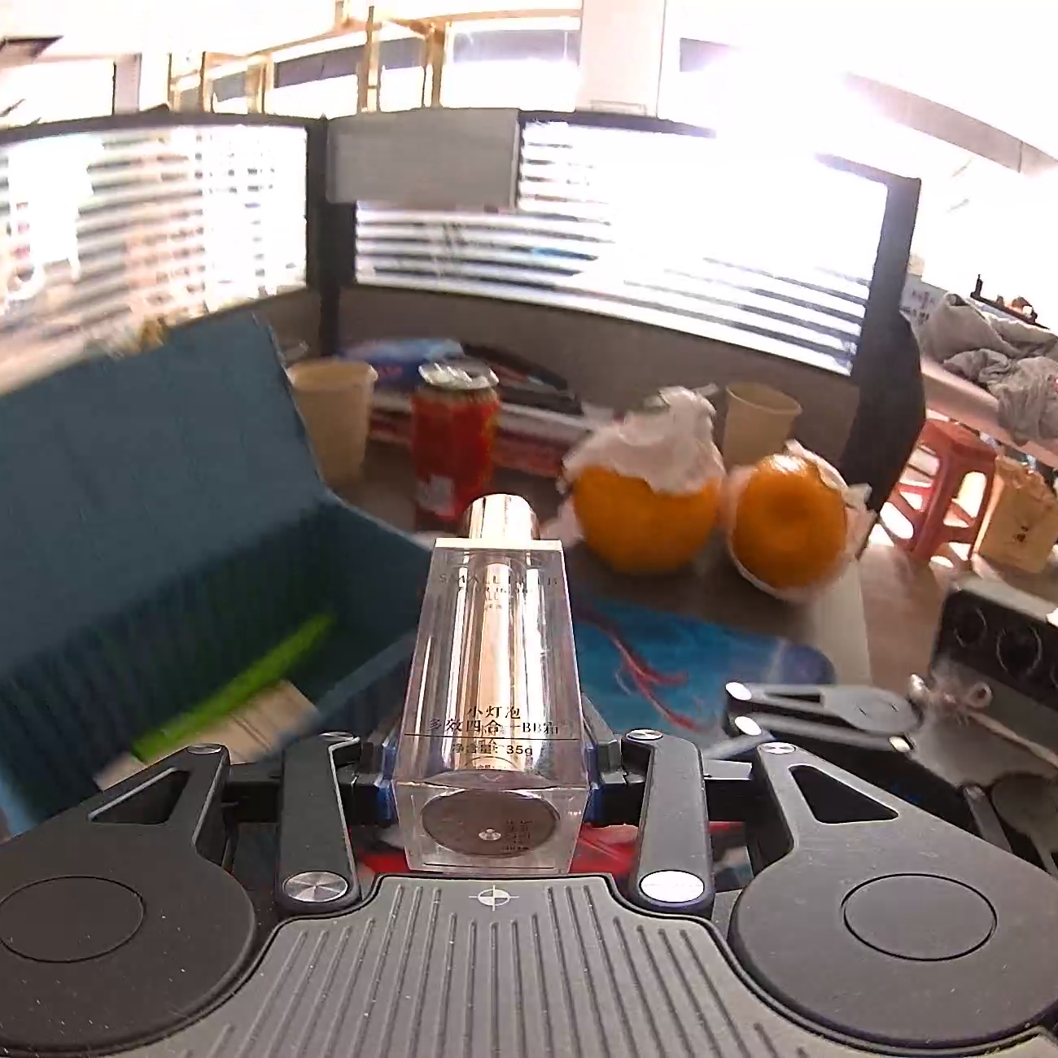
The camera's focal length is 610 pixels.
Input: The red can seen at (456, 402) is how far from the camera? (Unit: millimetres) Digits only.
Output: 417
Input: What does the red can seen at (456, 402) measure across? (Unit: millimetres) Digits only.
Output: 60
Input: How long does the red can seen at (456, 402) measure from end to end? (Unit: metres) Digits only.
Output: 0.124
